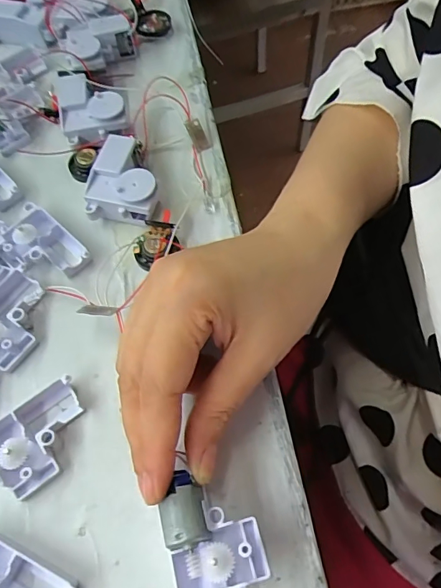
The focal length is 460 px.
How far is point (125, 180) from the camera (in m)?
0.257
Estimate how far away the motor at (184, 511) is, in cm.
18.2
